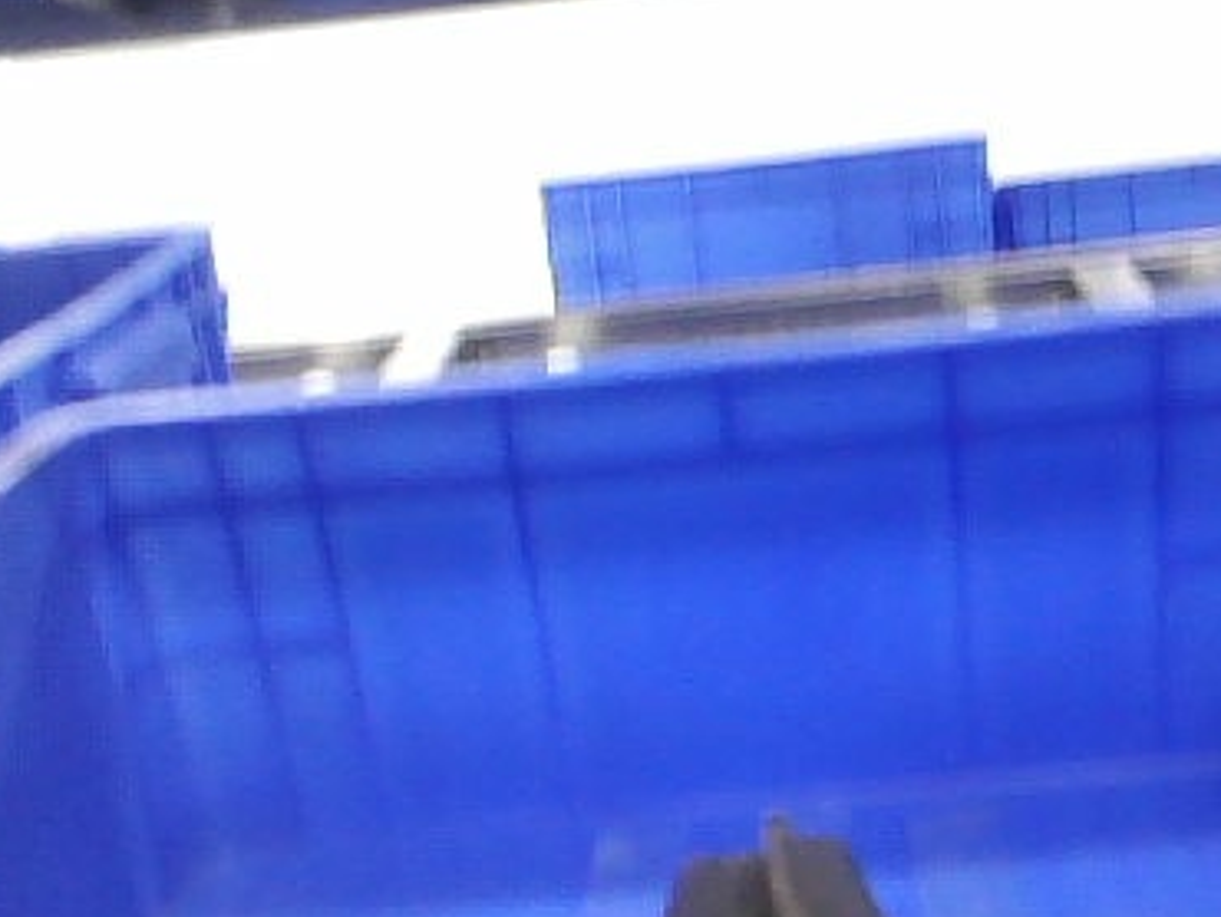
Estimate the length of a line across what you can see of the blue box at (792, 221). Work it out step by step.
Real span ≈ 43.0 cm
Edges: (553, 248), (989, 199)
Apparent span = √((989 − 553)² + (248 − 199)²) = 439 px
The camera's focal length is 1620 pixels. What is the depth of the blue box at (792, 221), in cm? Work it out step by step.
Distance from the camera = focal length × real span ÷ apparent span = 1620 × 43.0 ÷ 439 = 158.7 cm
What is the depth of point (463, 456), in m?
0.515
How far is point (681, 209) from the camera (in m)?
1.598
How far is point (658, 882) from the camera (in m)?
0.527
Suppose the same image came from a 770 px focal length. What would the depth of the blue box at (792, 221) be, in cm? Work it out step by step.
Distance from the camera = focal length × real span ÷ apparent span = 770 × 43.0 ÷ 439 = 75.4 cm
